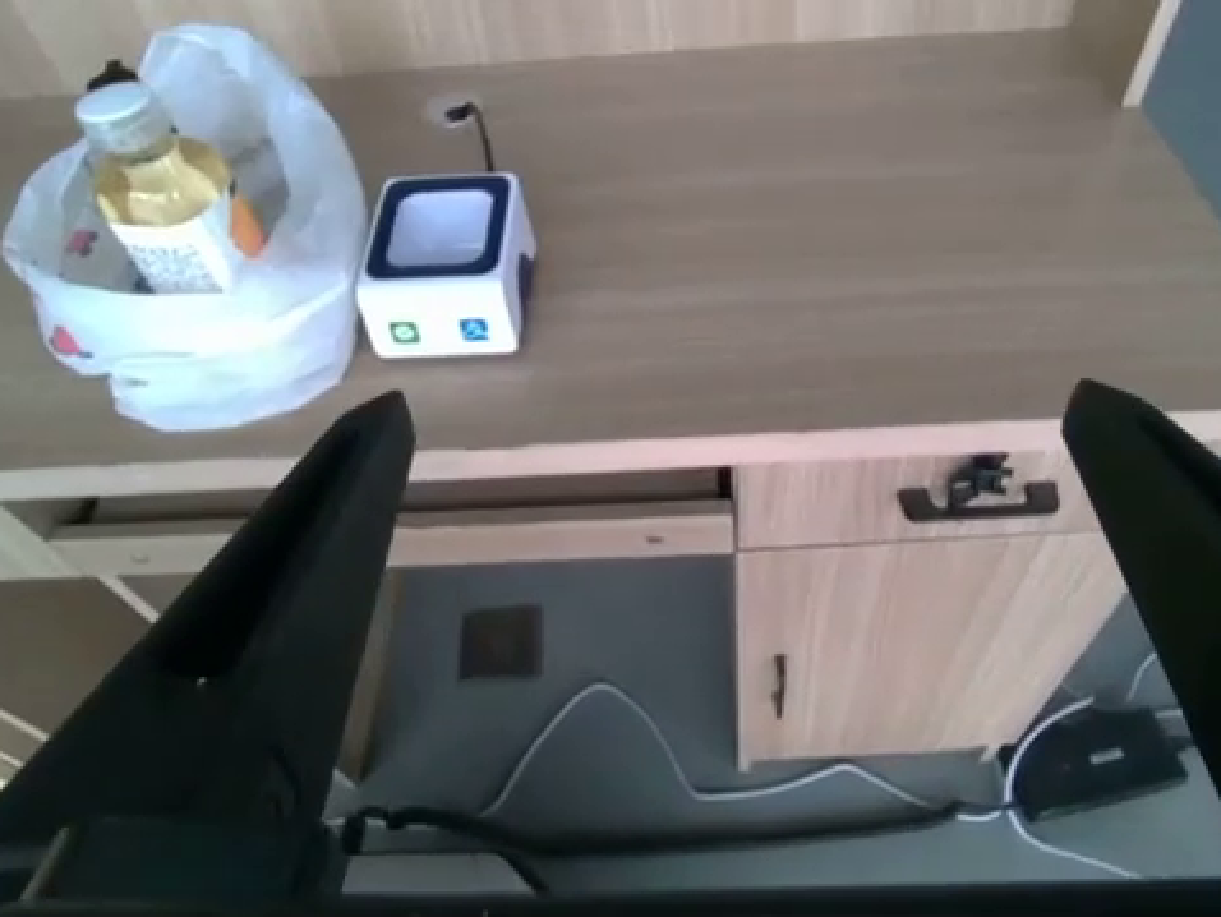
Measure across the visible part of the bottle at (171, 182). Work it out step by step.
Real size ≈ 6.8 cm
Edges: (109, 220), (218, 154)
Apparent size = √((218 − 109)² + (220 − 154)²) = 127 px
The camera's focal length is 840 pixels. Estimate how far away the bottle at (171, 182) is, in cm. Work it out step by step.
Distance = focal length × real size ÷ apparent size = 840 × 6.8 ÷ 127 = 45.0 cm
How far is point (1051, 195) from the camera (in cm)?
62.3
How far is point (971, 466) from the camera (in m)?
0.53
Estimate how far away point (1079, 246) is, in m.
0.58
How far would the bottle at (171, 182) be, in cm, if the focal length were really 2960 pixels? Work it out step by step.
Distance = focal length × real size ÷ apparent size = 2960 × 6.8 ÷ 127 = 158.5 cm
